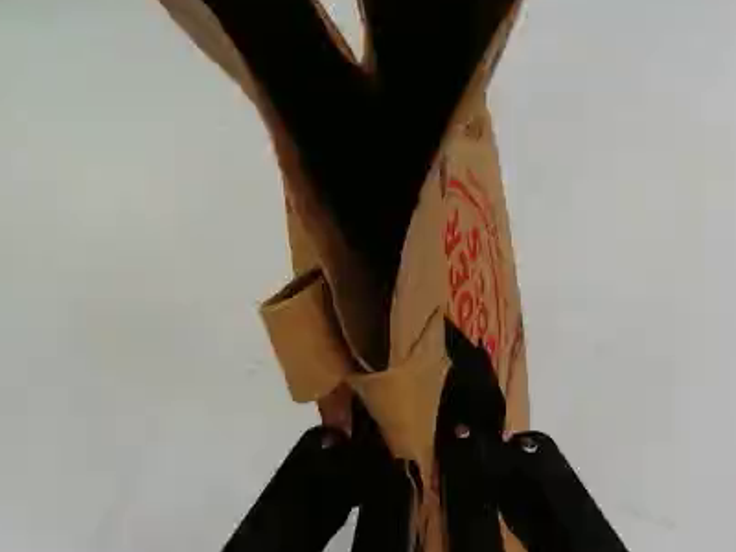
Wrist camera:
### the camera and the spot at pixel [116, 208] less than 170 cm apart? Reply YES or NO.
YES

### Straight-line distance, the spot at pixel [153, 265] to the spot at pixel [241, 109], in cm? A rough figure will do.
45

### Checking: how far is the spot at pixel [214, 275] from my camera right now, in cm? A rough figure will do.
101

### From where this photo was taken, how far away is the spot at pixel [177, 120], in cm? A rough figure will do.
118

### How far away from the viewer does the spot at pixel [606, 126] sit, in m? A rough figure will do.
1.01

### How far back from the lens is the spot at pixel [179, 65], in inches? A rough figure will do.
49

